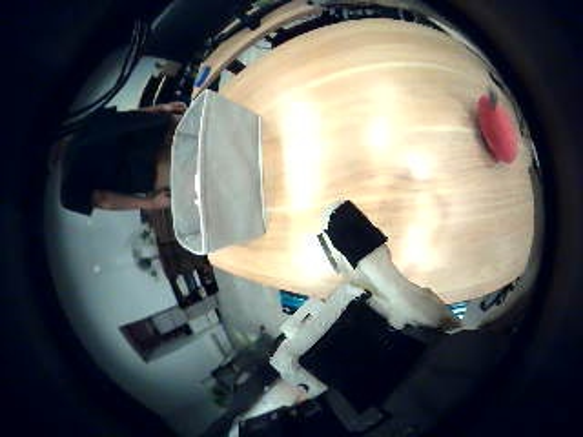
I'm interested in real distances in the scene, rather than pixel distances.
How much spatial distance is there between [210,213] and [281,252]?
0.613 ft

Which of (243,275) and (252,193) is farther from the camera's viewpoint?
(243,275)

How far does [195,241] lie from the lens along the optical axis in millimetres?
334

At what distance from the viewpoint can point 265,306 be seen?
153.9cm

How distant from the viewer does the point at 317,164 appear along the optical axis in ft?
0.84

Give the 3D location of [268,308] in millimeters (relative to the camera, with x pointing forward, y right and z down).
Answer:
(1506, -270, 1185)

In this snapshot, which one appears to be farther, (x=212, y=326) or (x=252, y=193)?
(x=212, y=326)

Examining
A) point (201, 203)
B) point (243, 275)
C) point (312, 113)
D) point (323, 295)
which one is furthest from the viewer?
point (243, 275)

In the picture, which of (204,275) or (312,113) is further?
(204,275)

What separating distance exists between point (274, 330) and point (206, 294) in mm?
1458

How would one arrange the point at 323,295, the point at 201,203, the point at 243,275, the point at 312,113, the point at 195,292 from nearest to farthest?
the point at 201,203 < the point at 312,113 < the point at 323,295 < the point at 243,275 < the point at 195,292

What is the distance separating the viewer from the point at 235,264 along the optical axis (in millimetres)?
447

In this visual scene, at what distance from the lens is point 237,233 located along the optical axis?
0.879ft

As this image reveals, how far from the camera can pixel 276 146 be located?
0.30 m

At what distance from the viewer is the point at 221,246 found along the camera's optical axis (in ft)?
0.77

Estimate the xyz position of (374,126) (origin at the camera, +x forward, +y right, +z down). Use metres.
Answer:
(0.188, 0.147, -0.155)

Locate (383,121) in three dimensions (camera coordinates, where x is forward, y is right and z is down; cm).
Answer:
(17.7, 16.2, -16.4)

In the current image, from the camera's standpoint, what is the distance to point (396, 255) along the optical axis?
0.639 feet

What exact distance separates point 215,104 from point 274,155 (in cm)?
17.2

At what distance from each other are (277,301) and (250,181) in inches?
60.03

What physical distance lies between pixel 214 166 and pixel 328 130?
225 millimetres

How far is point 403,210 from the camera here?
18.4cm

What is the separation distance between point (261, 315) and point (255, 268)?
178.6cm
